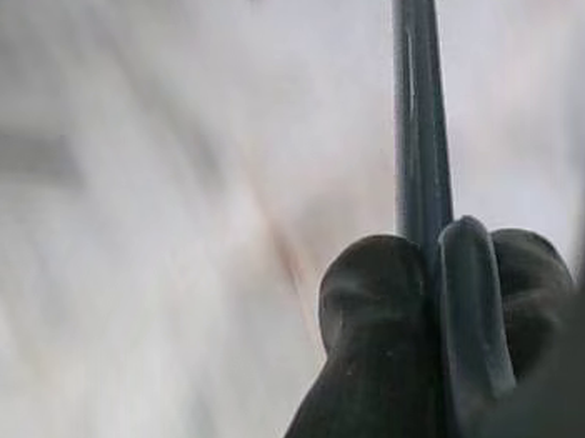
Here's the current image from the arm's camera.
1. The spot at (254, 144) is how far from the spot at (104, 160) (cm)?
21.0 cm
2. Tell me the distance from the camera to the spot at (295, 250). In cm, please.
78.3 cm
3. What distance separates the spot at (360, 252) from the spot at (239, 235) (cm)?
72.3 cm
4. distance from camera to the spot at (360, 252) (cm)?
9.4 cm
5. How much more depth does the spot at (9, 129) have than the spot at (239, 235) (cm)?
18.0 cm
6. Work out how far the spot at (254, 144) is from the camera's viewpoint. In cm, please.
83.6 cm
